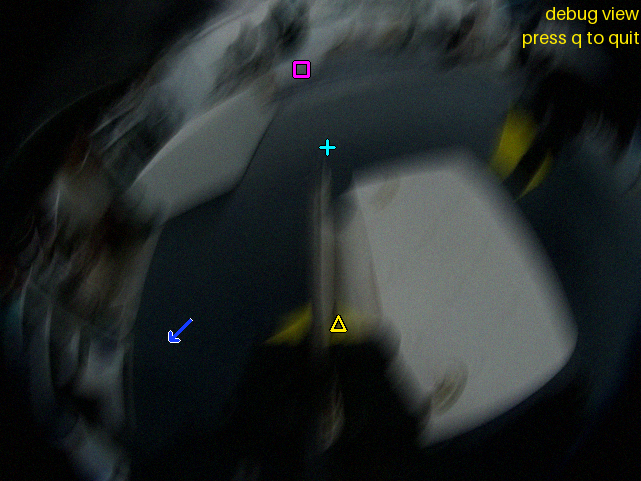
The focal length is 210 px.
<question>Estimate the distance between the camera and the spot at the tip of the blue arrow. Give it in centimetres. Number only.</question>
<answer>23.7</answer>
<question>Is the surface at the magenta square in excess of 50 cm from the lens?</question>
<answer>yes</answer>
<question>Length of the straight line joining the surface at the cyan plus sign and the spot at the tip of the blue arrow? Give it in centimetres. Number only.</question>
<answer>42.4</answer>
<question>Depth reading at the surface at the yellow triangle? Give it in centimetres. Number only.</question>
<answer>10.2</answer>
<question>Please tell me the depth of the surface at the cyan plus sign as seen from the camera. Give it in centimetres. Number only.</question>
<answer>36.8</answer>
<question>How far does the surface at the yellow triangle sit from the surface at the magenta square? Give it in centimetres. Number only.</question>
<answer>152.9</answer>
